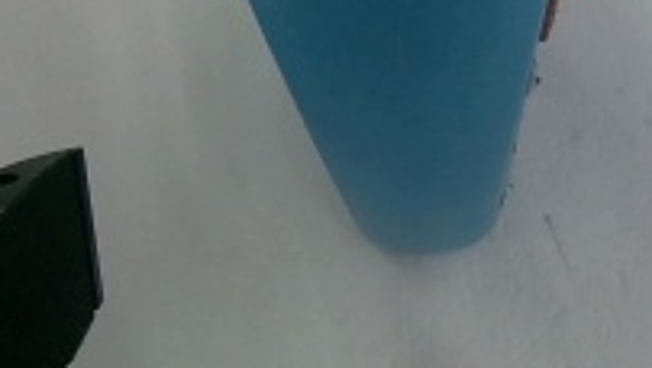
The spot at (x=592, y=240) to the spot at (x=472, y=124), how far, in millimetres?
101 mm
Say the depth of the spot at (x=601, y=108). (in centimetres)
20.4 cm
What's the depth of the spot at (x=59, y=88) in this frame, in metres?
0.233 m
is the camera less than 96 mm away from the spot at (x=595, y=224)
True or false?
false
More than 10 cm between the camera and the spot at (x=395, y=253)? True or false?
true
